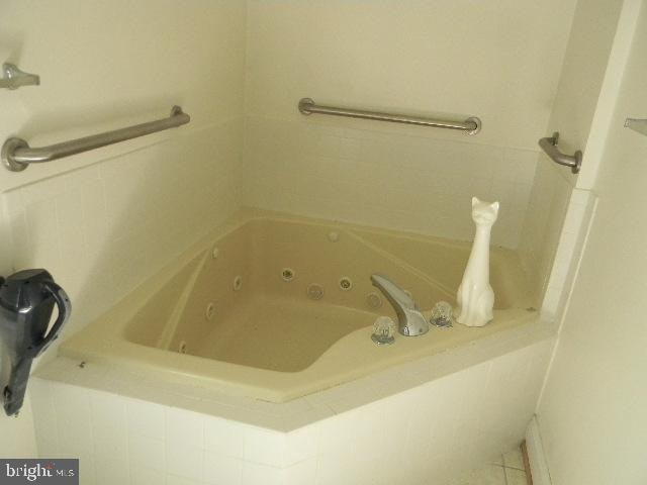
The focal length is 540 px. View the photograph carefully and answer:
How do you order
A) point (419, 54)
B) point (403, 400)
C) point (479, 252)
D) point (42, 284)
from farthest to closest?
point (419, 54) > point (479, 252) > point (403, 400) > point (42, 284)

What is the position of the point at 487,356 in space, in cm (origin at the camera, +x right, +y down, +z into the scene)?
(41, 28, 134)

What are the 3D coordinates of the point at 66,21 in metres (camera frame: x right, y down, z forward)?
(-0.51, -0.44, 1.08)

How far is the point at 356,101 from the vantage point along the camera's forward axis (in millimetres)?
2010

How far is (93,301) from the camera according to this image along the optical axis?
4.32ft

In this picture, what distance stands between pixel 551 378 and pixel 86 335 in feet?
4.00

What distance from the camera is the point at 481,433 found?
146cm

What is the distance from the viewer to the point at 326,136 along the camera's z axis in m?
2.08

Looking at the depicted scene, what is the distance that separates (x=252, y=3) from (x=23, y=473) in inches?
64.8

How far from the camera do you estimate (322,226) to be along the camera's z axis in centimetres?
212

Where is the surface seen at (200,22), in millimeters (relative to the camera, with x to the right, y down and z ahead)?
(-372, -667, 1645)

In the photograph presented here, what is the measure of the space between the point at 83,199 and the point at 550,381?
130 centimetres

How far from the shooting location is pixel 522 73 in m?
1.86

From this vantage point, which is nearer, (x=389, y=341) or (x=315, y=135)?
(x=389, y=341)

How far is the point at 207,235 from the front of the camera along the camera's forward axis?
75.0 inches

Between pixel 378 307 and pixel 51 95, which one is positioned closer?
pixel 51 95

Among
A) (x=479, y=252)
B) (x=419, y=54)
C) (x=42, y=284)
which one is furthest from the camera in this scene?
(x=419, y=54)

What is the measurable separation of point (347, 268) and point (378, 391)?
0.98 meters

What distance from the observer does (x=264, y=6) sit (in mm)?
1983

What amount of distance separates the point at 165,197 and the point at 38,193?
528 millimetres

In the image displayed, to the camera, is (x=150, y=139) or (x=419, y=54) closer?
(x=150, y=139)

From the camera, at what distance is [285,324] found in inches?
81.2

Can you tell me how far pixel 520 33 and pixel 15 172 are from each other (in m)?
1.58
